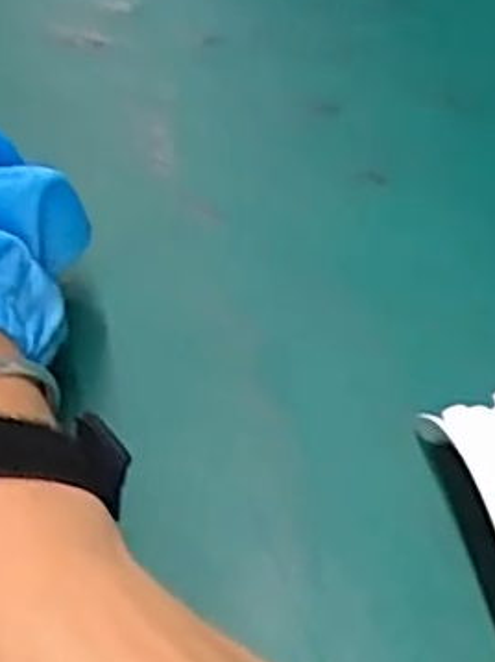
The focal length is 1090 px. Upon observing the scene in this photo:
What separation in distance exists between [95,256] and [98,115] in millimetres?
70

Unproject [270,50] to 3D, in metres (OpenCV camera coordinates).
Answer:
(0.010, -0.123, 0.477)

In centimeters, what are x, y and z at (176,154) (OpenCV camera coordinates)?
(-2.9, -7.3, 44.8)

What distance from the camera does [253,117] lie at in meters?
0.46

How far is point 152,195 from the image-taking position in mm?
440

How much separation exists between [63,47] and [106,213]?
94mm

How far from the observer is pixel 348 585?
335 millimetres

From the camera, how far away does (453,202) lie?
1.377 feet

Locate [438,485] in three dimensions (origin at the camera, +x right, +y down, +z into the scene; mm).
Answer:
(62, 50, 354)

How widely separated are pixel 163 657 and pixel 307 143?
0.843 ft

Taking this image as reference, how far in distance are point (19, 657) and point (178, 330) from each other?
185 millimetres

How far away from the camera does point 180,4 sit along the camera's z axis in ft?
1.61

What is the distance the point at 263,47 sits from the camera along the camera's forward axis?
47.8cm

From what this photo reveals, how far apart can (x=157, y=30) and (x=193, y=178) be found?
83 millimetres

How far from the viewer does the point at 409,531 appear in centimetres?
34.5

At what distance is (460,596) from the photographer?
13.06 inches

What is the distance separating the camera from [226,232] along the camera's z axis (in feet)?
1.41
